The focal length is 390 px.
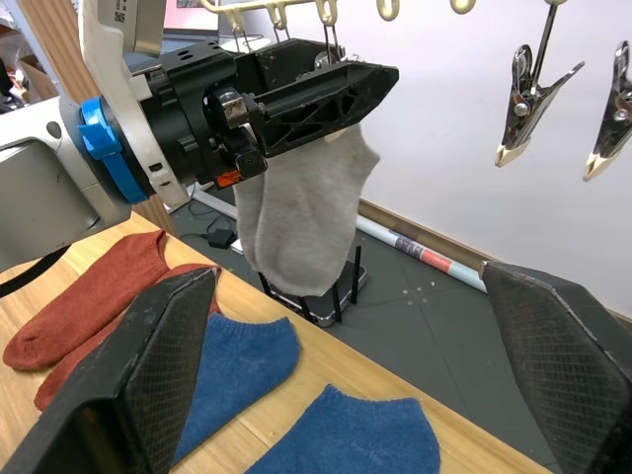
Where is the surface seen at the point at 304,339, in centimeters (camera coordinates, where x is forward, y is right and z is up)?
(35.4, -1.1, -9.7)

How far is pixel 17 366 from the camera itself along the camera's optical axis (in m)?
0.351

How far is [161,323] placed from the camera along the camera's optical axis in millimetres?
69

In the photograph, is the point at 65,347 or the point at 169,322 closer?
the point at 169,322

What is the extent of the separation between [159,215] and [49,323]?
217mm

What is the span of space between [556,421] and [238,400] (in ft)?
0.929

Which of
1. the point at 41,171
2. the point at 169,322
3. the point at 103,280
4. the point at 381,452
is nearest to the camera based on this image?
the point at 169,322

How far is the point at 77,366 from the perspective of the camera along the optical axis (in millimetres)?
62

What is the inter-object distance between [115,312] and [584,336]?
414 mm

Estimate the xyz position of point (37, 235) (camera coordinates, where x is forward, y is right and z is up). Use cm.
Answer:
(15.6, -11.5, -0.1)

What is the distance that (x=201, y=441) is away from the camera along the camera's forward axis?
0.960 ft

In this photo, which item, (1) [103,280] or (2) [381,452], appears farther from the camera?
(1) [103,280]

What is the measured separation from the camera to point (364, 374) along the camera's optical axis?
32.4 centimetres

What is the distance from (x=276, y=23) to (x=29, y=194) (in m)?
0.146

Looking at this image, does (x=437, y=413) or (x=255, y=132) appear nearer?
(x=255, y=132)

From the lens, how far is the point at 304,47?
19.6 centimetres

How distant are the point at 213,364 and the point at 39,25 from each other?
38.0 centimetres

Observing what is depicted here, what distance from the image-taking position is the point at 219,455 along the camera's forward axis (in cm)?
28.6

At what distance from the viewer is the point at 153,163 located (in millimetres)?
159

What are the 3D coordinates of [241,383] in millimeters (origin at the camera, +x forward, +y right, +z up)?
(323, -63, -126)

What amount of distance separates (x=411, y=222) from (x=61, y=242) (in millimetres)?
1180

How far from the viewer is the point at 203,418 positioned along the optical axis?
0.302 m

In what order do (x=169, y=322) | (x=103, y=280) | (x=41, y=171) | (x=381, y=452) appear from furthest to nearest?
(x=103, y=280), (x=381, y=452), (x=41, y=171), (x=169, y=322)
